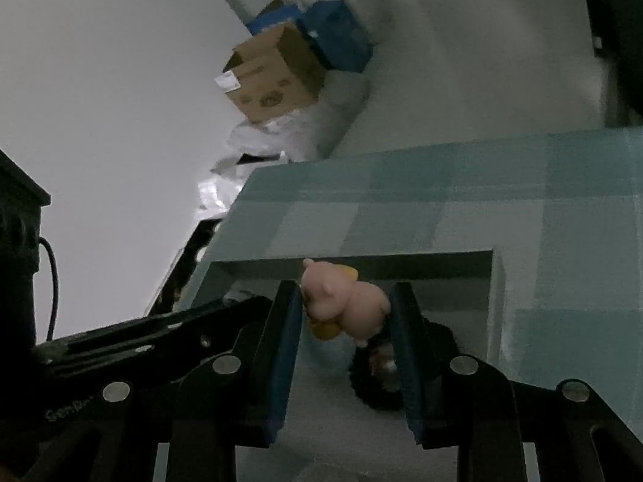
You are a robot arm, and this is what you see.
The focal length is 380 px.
In reality, the box at (x=270, y=76) is 0.30 metres wide.
The z-distance from the camera to the box at (x=270, y=76) is 1.06 metres.
